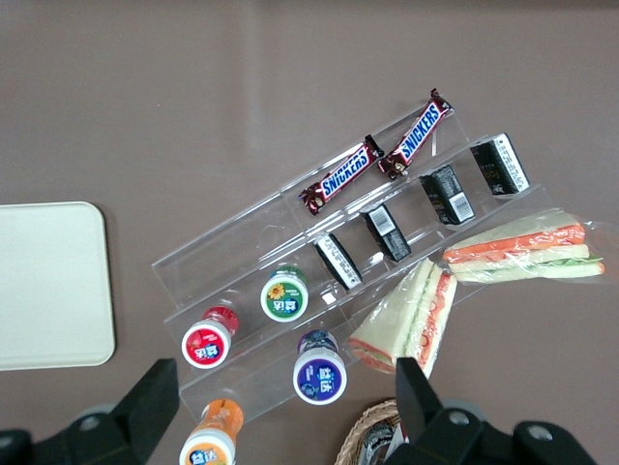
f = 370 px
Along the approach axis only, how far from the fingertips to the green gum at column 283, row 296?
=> 0.278 m.
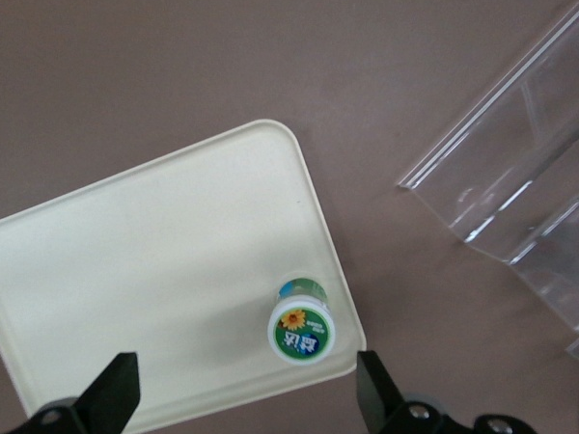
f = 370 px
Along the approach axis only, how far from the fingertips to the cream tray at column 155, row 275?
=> 0.229 m.
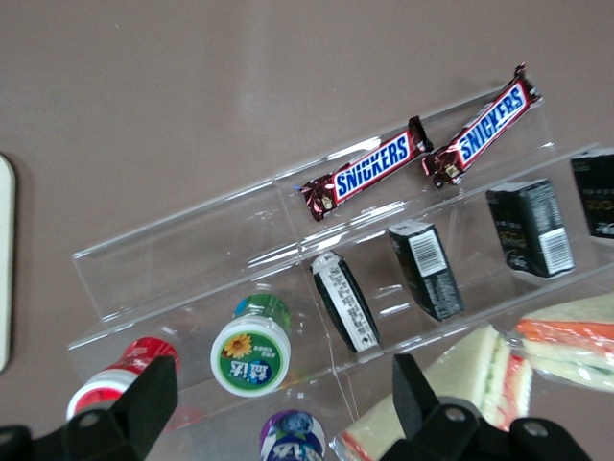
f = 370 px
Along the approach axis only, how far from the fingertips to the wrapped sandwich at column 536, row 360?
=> 0.108 m.
